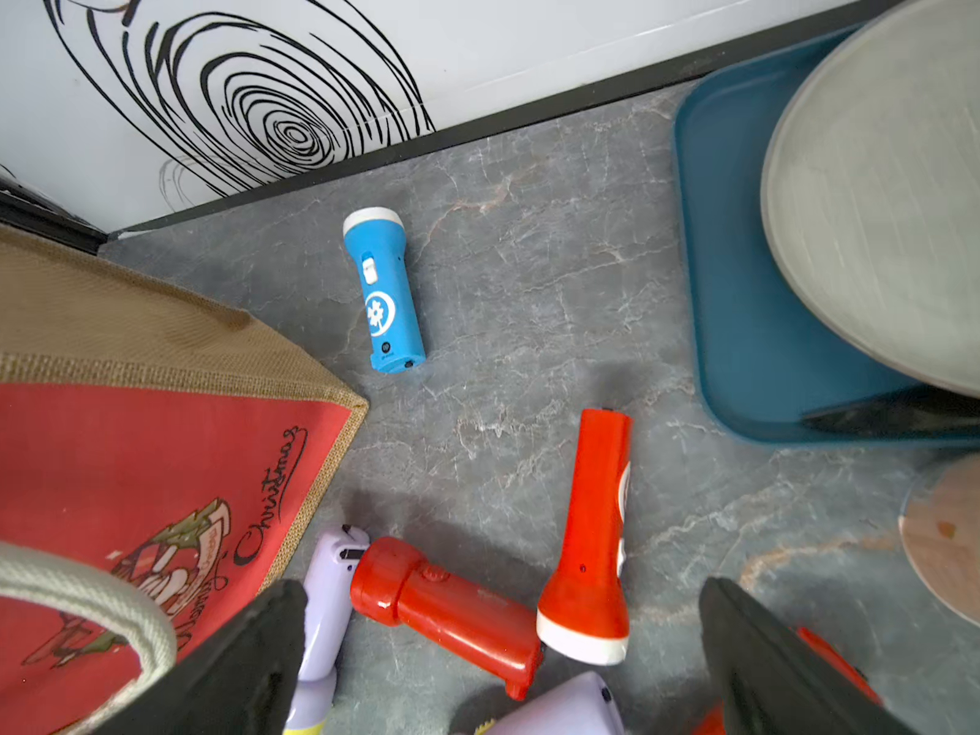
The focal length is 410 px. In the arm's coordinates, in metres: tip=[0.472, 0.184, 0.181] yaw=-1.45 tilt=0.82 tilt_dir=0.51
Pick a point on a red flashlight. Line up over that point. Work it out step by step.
Red flashlight: pixel (593, 541)
Going straight down, the gripper lands at: (601, 541)
Gap right in the image ≈ -0.004 m
Gap up in the image ≈ 0.000 m
Image right, in the arm's axes = (cos(yaw), sin(yaw)) = (cos(-1.45), sin(-1.45)) = (0.121, -0.993)
Image up, in the arm's axes = (-sin(yaw), cos(yaw)) = (0.993, 0.121)
Move = gap right · image right + gap up · image up = -0.004 · (0.121, -0.993) + 0.000 · (0.993, 0.121) = (0.000, 0.004) m
Target = tip + move = (0.472, 0.184) + (0.000, 0.004) = (0.472, 0.188) m
Length of the move = √(0.000² + 0.004²) = 0.004 m
Lined up before moving (within 0.02 m)? 0.004 < 0.02, so yes
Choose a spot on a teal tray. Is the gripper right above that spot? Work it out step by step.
Teal tray: pixel (743, 318)
Going straight down, the gripper lands at: (601, 541)
Gap right in the image ≈ 0.083 m
Gap up in the image ≈ 0.113 m
Image right, in the arm's axes = (cos(yaw), sin(yaw)) = (cos(-1.45), sin(-1.45)) = (0.121, -0.993)
Image up, in the arm's axes = (-sin(yaw), cos(yaw)) = (0.993, 0.121)
Move = gap right · image right + gap up · image up = 0.083 · (0.121, -0.993) + 0.113 · (0.993, 0.121) = (0.122, -0.069) m
Target = tip + move = (0.472, 0.184) + (0.122, -0.069) = (0.594, 0.115) m
Length of the move = √(0.122² + (-0.069)²) = 0.140 m
Lined up (within 0.02 m)? 0.140 ≥ 0.02, so no
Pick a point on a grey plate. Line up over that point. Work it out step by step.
Grey plate: pixel (947, 192)
Going straight down, the gripper lands at: (601, 541)
Gap right in the image ≈ 0.177 m
Gap up in the image ≈ 0.158 m
Image right, in the arm's axes = (cos(yaw), sin(yaw)) = (cos(-1.45), sin(-1.45)) = (0.121, -0.993)
Image up, in the arm's axes = (-sin(yaw), cos(yaw)) = (0.993, 0.121)
Move = gap right · image right + gap up · image up = 0.177 · (0.121, -0.993) + 0.158 · (0.993, 0.121) = (0.178, -0.157) m
Target = tip + move = (0.472, 0.184) + (0.178, -0.157) = (0.650, 0.027) m
Length of the move = √(0.178² + (-0.157)²) = 0.237 m
Lined up before moving (within 0.02 m)? 0.237 ≥ 0.02, so no
